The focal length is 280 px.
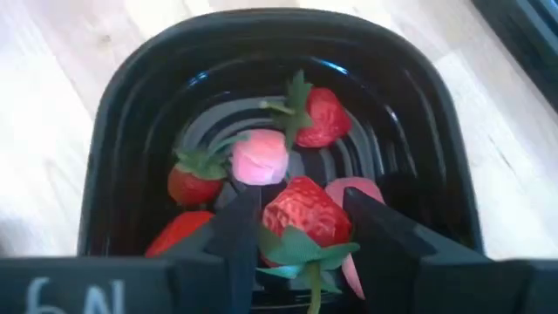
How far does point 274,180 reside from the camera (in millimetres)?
143

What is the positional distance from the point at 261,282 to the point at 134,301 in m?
0.11

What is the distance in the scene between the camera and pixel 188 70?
0.13 metres

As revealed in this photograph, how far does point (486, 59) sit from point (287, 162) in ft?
0.48

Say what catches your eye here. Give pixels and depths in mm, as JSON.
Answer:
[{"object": "red strawberry", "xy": [301, 217], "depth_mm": 100}]

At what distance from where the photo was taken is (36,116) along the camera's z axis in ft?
0.52

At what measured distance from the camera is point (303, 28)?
12.5 centimetres

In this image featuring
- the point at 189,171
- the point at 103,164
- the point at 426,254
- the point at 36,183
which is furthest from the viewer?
the point at 36,183

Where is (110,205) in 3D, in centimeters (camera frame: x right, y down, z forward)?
(-6.7, 1.9, 11.1)

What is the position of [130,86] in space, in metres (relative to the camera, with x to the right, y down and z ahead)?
(-0.063, -0.030, 0.119)

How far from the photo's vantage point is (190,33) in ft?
0.39

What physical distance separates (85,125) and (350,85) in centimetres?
14.8

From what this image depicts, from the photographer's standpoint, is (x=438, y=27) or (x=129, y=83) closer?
(x=129, y=83)

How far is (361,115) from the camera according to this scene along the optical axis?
151mm

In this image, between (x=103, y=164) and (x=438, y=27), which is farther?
(x=438, y=27)

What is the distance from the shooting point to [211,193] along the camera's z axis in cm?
13.6

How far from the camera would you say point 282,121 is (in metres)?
0.14

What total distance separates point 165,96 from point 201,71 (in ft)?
0.07
